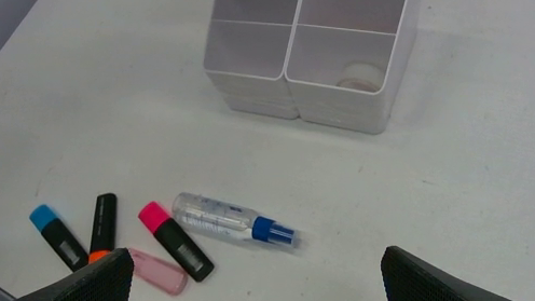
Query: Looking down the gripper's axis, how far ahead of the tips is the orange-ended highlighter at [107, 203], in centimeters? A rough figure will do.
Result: Still 22cm.
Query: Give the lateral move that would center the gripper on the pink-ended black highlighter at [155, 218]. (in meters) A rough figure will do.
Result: Approximately 0.11m left.
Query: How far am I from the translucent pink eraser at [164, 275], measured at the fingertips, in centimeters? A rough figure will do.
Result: About 29cm from the translucent pink eraser at [164, 275].
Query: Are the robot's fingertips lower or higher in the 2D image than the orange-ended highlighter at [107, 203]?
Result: In the 2D image, the robot's fingertips appear lower than the orange-ended highlighter at [107, 203].
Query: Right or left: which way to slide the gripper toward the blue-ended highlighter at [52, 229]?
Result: left
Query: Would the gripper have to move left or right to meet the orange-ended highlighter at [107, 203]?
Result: My answer: left.
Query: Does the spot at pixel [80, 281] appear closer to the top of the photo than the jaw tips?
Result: No.
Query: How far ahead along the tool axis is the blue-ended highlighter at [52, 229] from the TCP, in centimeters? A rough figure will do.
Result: The blue-ended highlighter at [52, 229]: 20cm.
